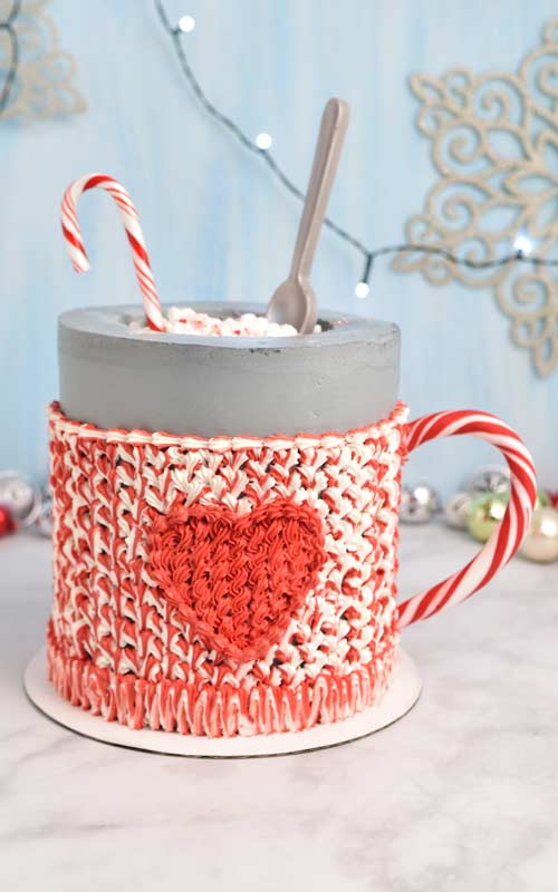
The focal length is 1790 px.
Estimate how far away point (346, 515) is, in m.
0.852
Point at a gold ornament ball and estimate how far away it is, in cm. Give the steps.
Position in the image: (486, 514)
Endpoints: (473, 536), (498, 493)
Size in the image = √((498 - 473)² + (536 - 493)²) = 50 px
Physical size ≈ 3.3 cm
Distance = focal length × physical size / size in the image = 1790 × 3.3 / 50 = 118.1 cm
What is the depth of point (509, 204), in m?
1.205
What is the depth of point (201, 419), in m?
0.823
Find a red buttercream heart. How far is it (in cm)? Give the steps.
Position in the image: (237, 570)
Endpoints: (150, 574), (321, 565)
Size in the image = √((321 - 150)² + (574 - 565)²) = 171 px
Physical size ≈ 8.0 cm
Distance = focal length × physical size / size in the image = 1790 × 8.0 / 171 = 83.7 cm
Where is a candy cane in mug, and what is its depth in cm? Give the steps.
Position in the image: (131, 234)
Endpoints: (76, 180), (165, 327)
Size in the image = √((165 - 76)² + (327 - 180)²) = 172 px
Physical size ≈ 8.5 cm
Distance = focal length × physical size / size in the image = 1790 × 8.5 / 172 = 88.5 cm
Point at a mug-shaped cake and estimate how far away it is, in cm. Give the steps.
Position in the image: (239, 523)
Endpoints: (51, 677), (396, 393)
Size in the image = √((396 - 51)² + (677 - 393)²) = 447 px
Physical size ≈ 21.0 cm
Distance = focal length × physical size / size in the image = 1790 × 21.0 / 447 = 84.1 cm
